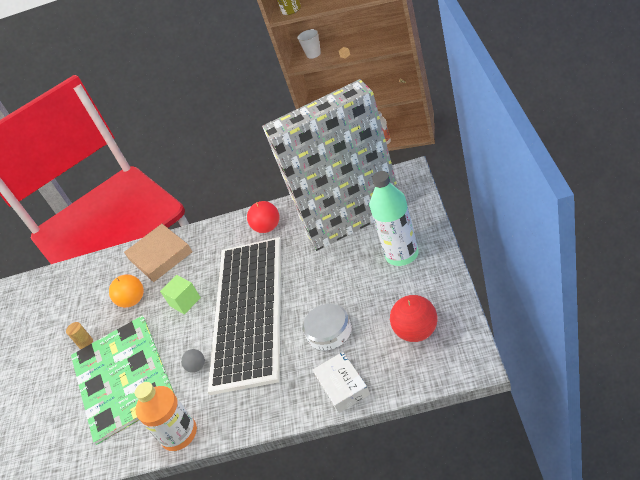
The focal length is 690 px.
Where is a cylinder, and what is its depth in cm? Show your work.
Pixel: (79, 335)
Edge pixels: (70, 324), (87, 345)
Apparent span = √((87 - 70)² + (345 - 324)²) = 27 px
True span ≈ 5.4 cm
Depth = focal length · true span / apparent span = 690 · 5.4 / 27 = 138.0 cm
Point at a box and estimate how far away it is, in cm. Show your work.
Pixel: (158, 252)
Edge pixels: (138, 267), (177, 237)
Apparent span = √((177 - 138)² + (267 - 237)²) = 49 px
True span ≈ 10.8 cm
Depth = focal length · true span / apparent span = 690 · 10.8 / 49 = 152.1 cm
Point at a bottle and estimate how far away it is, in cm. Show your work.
Pixel: (393, 221)
Edge pixels: (375, 222), (408, 214)
Apparent span = √((408 - 375)² + (222 - 214)²) = 34 px
True span ≈ 6.1 cm
Depth = focal length · true span / apparent span = 690 · 6.1 / 34 = 123.8 cm
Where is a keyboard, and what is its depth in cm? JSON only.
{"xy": [247, 318], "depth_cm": 132.2}
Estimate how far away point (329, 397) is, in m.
1.138
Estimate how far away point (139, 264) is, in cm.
150.7
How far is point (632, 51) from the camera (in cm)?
295.4
